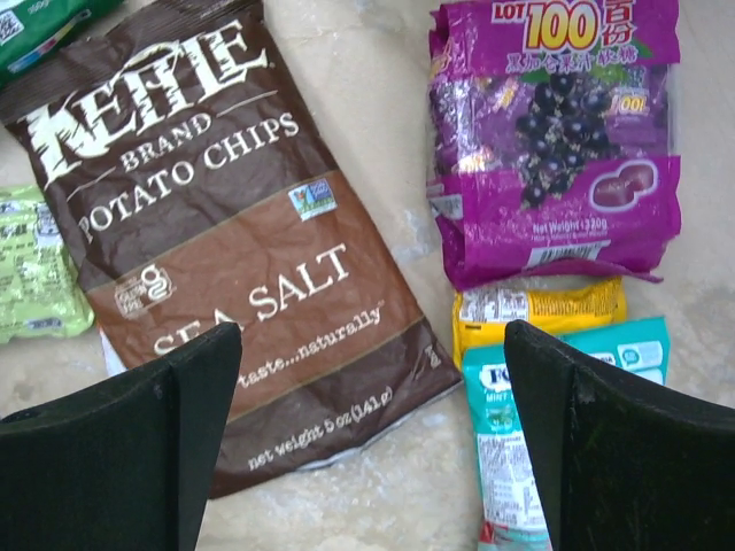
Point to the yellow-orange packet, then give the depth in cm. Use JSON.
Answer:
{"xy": [540, 308], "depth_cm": 27.6}

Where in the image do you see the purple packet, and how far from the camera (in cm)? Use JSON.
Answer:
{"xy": [551, 138], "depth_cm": 24.3}

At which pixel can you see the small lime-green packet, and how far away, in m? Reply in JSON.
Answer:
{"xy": [40, 270], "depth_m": 0.273}

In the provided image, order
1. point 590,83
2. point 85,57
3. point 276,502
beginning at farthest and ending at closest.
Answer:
point 276,502 > point 85,57 > point 590,83

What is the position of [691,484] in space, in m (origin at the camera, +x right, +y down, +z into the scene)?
(0.044, 0.028, 0.062)

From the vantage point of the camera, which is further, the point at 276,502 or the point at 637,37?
the point at 276,502

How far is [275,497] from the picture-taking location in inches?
11.90

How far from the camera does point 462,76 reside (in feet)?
0.788

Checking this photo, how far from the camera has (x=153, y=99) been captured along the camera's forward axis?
25.1 cm

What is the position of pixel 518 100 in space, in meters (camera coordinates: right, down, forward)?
(0.077, -0.097, 0.241)

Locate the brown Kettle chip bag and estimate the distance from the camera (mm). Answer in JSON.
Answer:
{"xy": [230, 241], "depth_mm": 248}

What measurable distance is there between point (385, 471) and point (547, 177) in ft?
0.704

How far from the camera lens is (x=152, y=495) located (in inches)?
3.56

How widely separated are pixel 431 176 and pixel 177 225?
0.149 metres

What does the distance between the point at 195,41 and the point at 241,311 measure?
15.8cm

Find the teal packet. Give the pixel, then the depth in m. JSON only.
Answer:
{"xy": [498, 421], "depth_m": 0.279}

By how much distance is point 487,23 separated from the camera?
0.238 metres

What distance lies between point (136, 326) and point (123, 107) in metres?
0.123

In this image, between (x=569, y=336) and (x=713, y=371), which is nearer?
(x=569, y=336)

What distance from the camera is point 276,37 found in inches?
11.31

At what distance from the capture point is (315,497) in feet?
0.998

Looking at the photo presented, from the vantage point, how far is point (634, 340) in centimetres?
28.6
